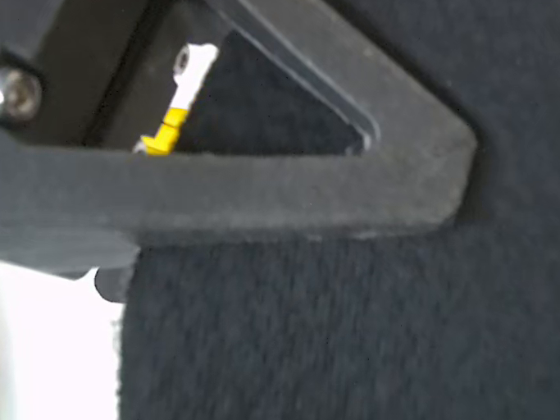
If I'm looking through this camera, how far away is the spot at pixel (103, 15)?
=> Around 8.7 cm.
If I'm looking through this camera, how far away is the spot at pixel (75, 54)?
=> Around 8.5 cm.
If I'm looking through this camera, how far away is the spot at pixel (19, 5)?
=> Around 7.8 cm.
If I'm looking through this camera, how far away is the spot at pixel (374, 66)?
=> Around 7.5 cm.
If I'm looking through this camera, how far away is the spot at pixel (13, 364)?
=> Around 40.5 cm.
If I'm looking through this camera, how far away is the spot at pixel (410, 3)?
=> Around 8.0 cm.
